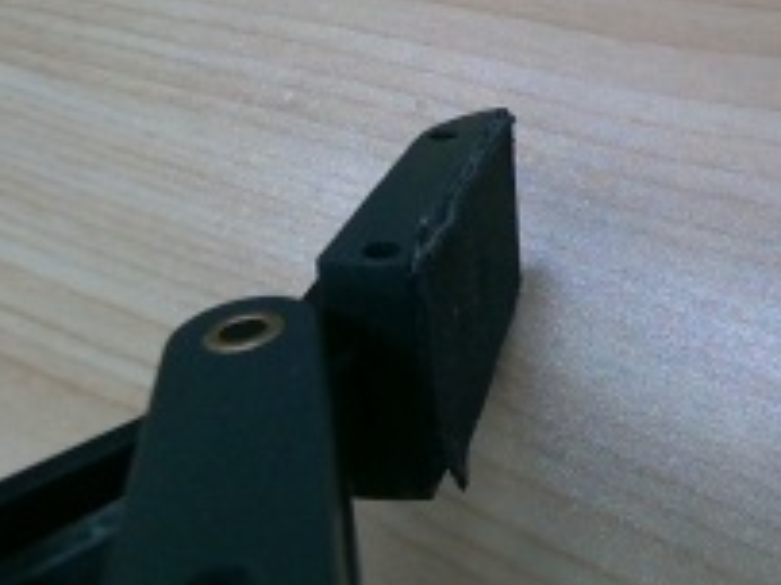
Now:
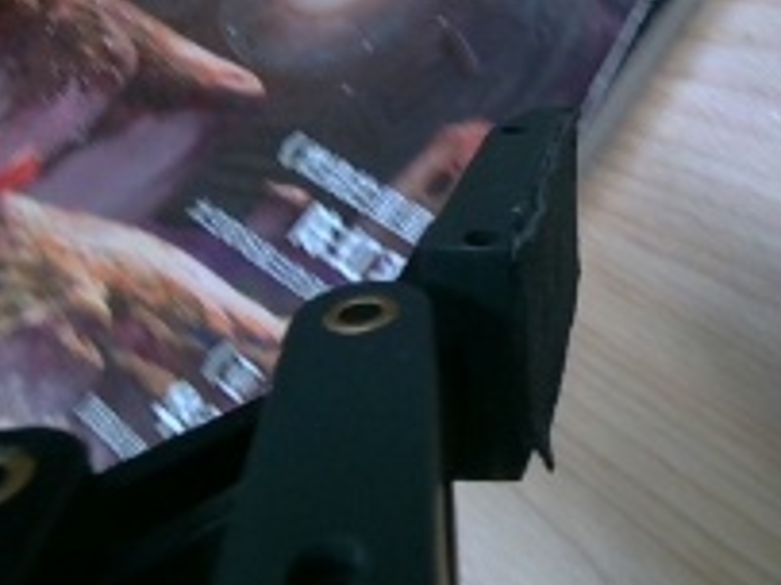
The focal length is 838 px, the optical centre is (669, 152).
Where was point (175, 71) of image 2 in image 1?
out of view
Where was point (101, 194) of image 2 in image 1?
out of view
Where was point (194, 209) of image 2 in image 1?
out of view
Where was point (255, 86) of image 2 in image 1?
out of view
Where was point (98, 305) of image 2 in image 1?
out of view
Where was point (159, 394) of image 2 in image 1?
out of view
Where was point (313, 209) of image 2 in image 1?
out of view
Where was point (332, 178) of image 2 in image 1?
out of view
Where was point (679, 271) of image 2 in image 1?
out of view
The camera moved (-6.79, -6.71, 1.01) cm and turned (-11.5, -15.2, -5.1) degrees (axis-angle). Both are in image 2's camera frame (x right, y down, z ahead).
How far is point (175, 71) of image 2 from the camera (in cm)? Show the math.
Match in image 1: out of view, so can't triangulate
Estimated depth ≈ 16.0 cm
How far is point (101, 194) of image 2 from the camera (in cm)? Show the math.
Match in image 1: out of view, so can't triangulate
Estimated depth ≈ 15.1 cm
